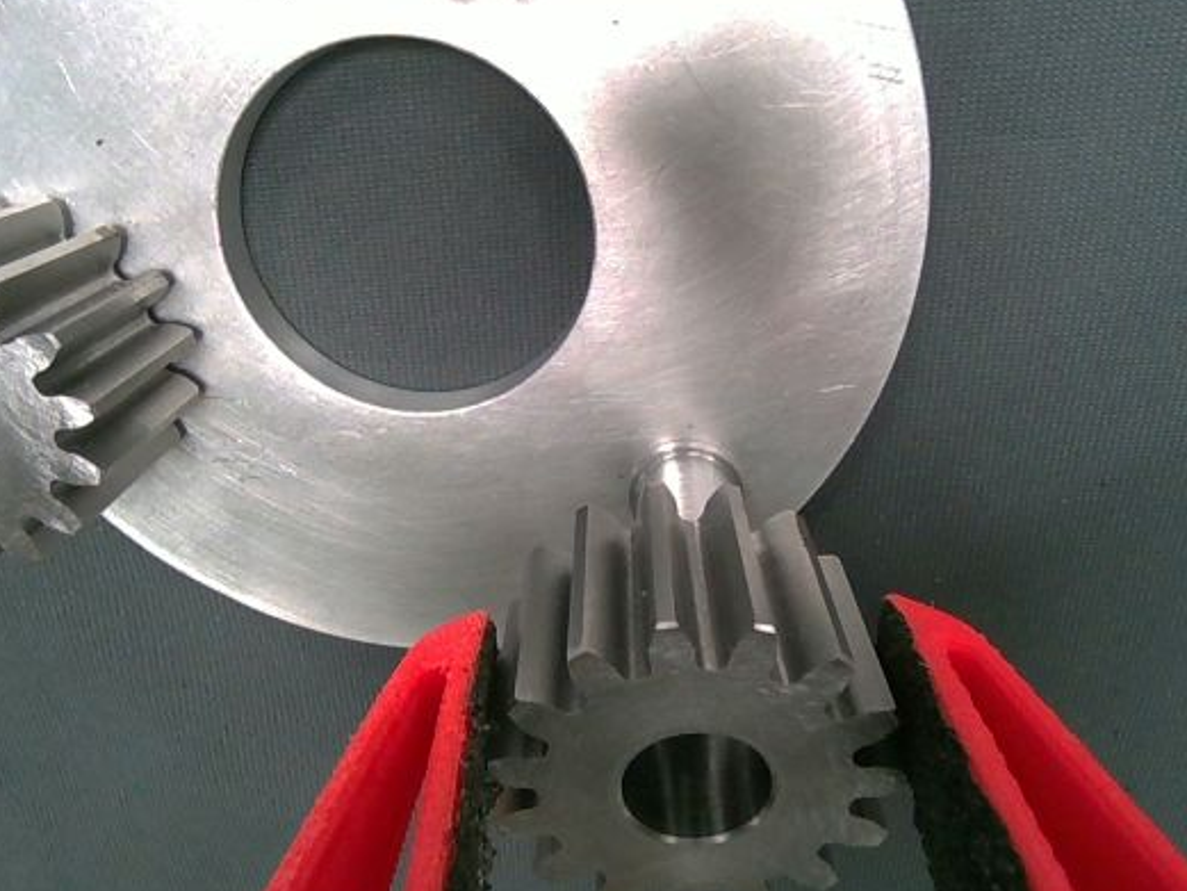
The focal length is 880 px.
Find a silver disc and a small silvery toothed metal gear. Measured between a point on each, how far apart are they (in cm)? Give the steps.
Silver disc: at (101, 17), depth ≈ 10.7 cm
Small silvery toothed metal gear: at (30, 393), depth ≈ 9.8 cm
Difference across the image ≈ 4.7 cm
Depth difference = 10.7 − 9.8 = 0.9 cm
Total distance = √(difference across the image² + depth difference²) = √(4.7² + 0.9²) = 4.8 cm
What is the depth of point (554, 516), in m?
0.13
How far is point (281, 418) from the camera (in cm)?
12.9
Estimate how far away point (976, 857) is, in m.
0.07
